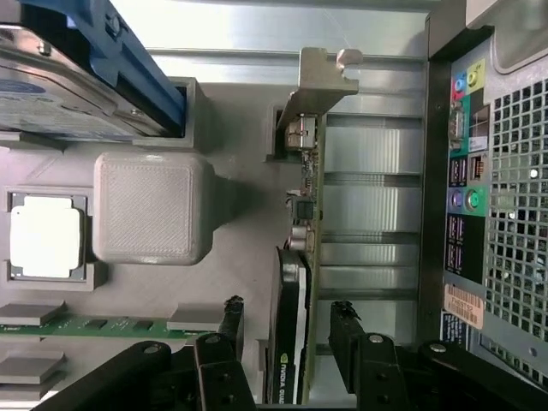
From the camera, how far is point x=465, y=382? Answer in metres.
I'd estimate 0.084 m.

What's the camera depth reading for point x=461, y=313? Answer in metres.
That's 0.197 m.

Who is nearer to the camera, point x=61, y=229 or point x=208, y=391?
Point x=208, y=391 sits closer.

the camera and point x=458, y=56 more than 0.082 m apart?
Yes

